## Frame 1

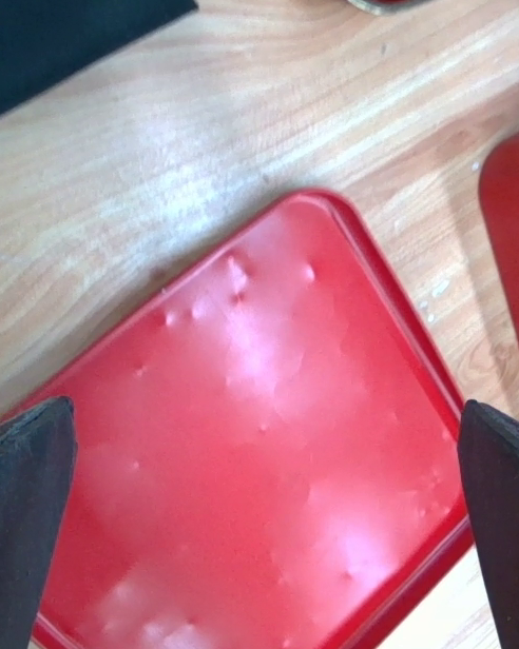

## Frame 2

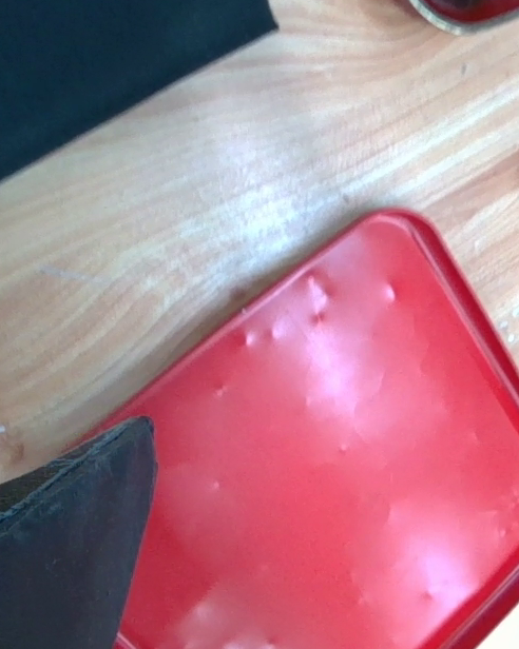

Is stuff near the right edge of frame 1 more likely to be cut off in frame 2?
Yes
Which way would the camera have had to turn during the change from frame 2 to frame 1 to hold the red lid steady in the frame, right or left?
Left
